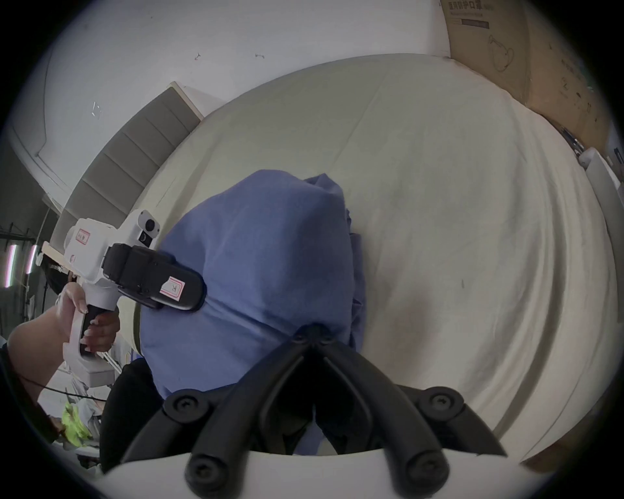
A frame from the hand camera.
(1) Let me know the depth of the surface at (231, 125).
Solution: 0.416 m
(2) Between the surface at (366, 163) and the surface at (338, 348), how far is it?
Solution: 0.164 m
(3) Which one is more in the foreground, the surface at (380, 178) or the surface at (356, 152)?
Solution: the surface at (380, 178)
